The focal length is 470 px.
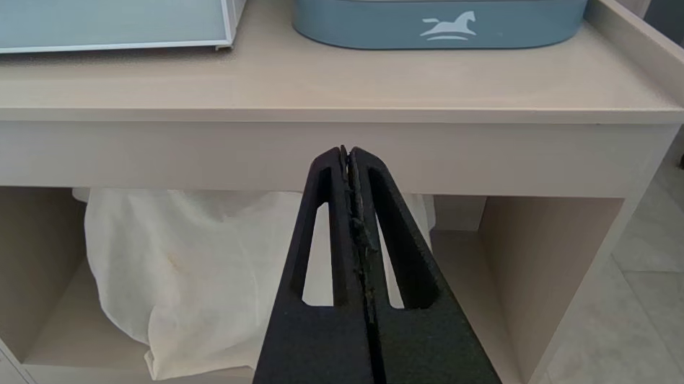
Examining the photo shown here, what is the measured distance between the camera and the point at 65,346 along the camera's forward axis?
75.6cm

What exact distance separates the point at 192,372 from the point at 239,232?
0.26 m

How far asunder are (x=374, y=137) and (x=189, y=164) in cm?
18.4

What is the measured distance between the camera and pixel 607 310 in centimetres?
134.6

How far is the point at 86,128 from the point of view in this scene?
42.1 centimetres

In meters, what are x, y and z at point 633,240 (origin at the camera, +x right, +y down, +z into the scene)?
(0.908, 0.151, 1.529)

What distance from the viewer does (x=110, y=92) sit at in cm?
42.8

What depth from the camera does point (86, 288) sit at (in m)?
0.84

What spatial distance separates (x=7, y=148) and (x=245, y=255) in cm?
32.9

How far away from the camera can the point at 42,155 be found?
441 mm

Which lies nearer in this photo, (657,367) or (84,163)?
(84,163)

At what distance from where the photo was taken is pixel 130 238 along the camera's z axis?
0.66 meters

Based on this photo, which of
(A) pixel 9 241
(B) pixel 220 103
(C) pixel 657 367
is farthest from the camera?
(C) pixel 657 367

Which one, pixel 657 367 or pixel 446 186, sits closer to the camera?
pixel 446 186

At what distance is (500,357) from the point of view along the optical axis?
2.546ft

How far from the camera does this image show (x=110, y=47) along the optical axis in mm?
469

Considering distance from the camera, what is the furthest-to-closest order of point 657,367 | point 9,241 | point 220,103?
point 657,367 > point 9,241 > point 220,103

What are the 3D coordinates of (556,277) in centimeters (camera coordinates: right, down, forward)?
(28.4, 11.3, 64.5)

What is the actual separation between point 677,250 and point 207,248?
1499 millimetres

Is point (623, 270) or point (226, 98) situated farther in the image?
point (623, 270)

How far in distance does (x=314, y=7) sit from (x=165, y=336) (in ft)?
1.80

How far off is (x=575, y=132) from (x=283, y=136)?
26.6 centimetres

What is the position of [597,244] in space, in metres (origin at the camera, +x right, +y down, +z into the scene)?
(0.287, 0.059, 0.549)
